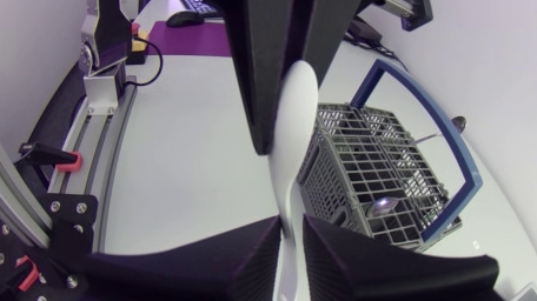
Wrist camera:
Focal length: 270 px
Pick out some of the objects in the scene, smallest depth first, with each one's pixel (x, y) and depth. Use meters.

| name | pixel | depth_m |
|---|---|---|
| metal spoon | [380, 207] | 0.249 |
| black computer mouse | [183, 18] | 0.690 |

